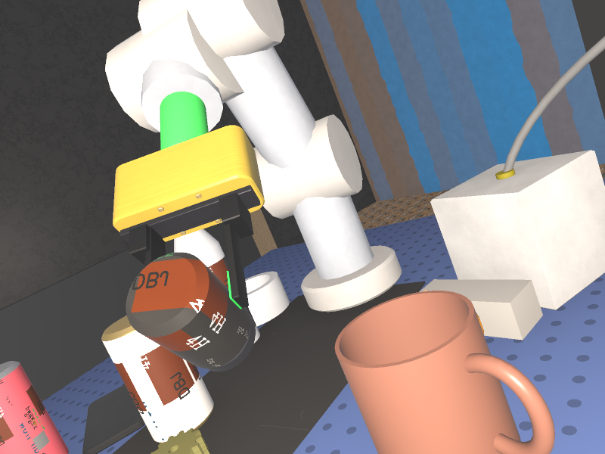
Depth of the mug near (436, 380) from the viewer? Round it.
9 inches
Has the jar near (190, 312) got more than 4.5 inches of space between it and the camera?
yes
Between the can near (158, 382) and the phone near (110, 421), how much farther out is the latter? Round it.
4 inches
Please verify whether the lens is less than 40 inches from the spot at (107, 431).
yes
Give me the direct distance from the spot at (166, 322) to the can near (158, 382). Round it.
7 inches
